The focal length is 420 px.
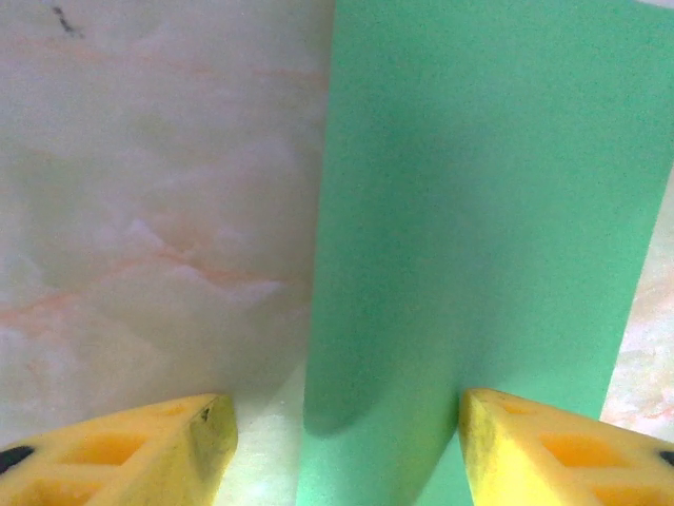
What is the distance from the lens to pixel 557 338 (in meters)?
0.11

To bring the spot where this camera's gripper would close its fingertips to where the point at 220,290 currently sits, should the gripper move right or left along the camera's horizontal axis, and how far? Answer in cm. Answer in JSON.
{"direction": "left", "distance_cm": 2.5}

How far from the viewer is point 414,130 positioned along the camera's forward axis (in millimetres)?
83

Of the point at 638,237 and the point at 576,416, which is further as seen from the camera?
the point at 638,237

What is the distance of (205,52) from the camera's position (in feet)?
0.24

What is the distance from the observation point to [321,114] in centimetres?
8.0

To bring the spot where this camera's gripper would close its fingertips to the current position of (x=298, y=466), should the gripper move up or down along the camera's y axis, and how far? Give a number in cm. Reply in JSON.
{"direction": "down", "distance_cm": 2.2}

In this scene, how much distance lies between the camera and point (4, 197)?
0.07 meters

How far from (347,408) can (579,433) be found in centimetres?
4.8

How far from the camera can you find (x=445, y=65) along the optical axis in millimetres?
80

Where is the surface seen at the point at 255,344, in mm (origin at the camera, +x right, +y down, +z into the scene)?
(-18, 20, 89)

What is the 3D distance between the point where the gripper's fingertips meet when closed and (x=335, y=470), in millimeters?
24

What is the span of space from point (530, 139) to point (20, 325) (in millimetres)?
109

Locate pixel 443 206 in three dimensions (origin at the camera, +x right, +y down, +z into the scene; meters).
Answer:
(0.023, -0.010, 0.088)

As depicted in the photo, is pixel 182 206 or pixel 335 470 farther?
pixel 335 470

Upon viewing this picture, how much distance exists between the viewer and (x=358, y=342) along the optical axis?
9.3 cm

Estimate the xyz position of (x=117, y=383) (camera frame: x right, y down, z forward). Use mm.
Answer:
(-45, 27, 85)

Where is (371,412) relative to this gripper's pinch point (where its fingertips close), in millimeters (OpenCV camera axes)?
(7, 8, 3)

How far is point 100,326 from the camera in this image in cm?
8.1

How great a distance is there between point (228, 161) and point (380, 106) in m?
0.03

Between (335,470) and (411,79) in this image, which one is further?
(335,470)

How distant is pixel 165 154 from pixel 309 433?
70 millimetres

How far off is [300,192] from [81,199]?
0.131 ft

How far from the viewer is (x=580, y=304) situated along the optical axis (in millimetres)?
106

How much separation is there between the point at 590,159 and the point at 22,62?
0.11 m
